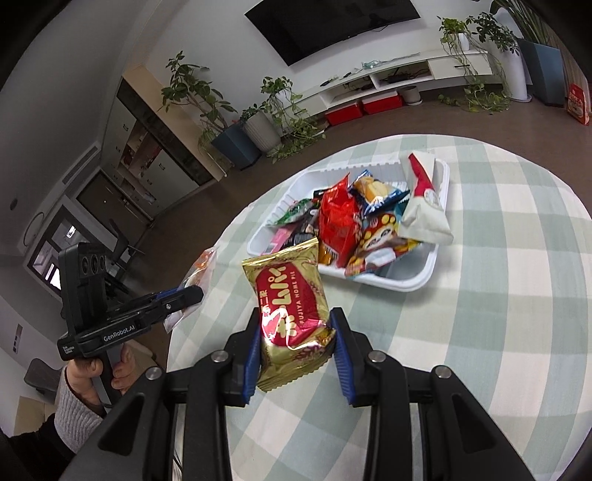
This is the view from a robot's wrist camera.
3D dist the spot at (460, 266) to the gold-and-red pie packet located at (291, 315) = 0.19 meters
3D dist the spot at (152, 149) to the spot at (188, 209) = 1.41 meters
3D dist the spot at (162, 165) to the spot at (255, 126) = 2.23 meters
3D dist the spot at (245, 174) to the spot at (206, 430) = 2.71 meters
the spot at (255, 126) depth (from camera) = 2.06 meters
the gold-and-red pie packet located at (291, 315) distance to camera = 0.09 meters
depth of the spot at (152, 149) = 3.01 meters
